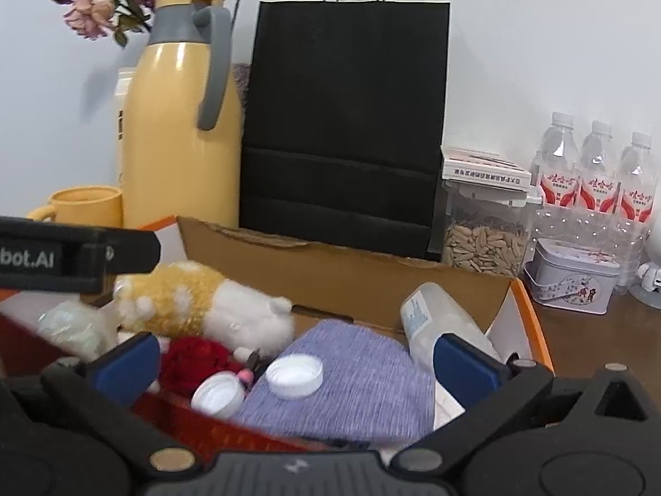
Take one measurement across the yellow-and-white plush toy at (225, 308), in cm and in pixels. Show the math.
Actual size ~ 12.7 cm
Edge pixels: (114, 287), (293, 322)
Size in pixels = sqrt((293 - 114)**2 + (322 - 287)**2) = 182 px
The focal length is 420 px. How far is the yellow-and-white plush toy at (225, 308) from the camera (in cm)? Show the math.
Distance = focal length * actual size / size in pixels = 420 * 12.7 / 182 = 29.3 cm
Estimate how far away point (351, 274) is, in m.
0.363
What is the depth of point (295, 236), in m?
0.545
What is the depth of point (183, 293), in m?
0.279
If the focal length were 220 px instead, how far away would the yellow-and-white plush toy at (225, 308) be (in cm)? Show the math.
Distance = focal length * actual size / size in pixels = 220 * 12.7 / 182 = 15.4 cm
